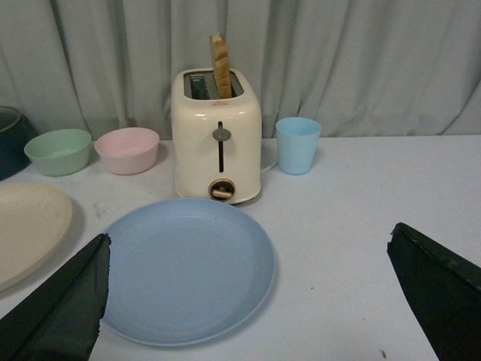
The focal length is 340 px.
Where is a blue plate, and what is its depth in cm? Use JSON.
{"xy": [193, 262], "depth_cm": 42.8}
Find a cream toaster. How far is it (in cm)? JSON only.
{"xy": [216, 132], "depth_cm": 44.5}
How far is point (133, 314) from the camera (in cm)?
36.4
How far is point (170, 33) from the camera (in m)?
0.603
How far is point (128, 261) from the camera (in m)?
0.430
